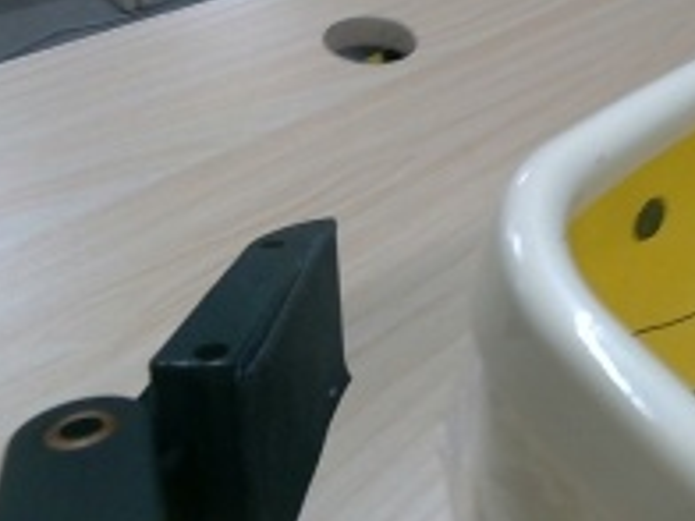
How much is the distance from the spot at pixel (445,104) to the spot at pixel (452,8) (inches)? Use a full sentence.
The real-world distance between the spot at pixel (445,104) and the spot at pixel (452,8) is approximately 4.0 inches.
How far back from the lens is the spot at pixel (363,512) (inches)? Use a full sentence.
The distance between the lens and the spot at pixel (363,512) is 9.0 inches.
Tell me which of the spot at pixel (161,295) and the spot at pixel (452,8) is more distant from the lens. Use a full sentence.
In terms of distance to the camera, between the spot at pixel (161,295) and the spot at pixel (452,8) the larger belongs to the spot at pixel (452,8).
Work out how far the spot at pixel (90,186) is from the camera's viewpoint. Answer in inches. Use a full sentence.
By my estimate, the spot at pixel (90,186) is 13.0 inches from the camera.
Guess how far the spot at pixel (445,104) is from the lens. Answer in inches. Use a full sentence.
The spot at pixel (445,104) has a depth from the camera of 14.7 inches.
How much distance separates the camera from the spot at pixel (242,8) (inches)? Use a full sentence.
The spot at pixel (242,8) is at a depth of 17.2 inches.
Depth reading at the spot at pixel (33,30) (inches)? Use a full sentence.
In camera coordinates, the spot at pixel (33,30) has a depth of 65.4 inches.
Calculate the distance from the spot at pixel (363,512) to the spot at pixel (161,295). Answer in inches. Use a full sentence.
The segment joining the spot at pixel (363,512) and the spot at pixel (161,295) has a length of 4.3 inches.
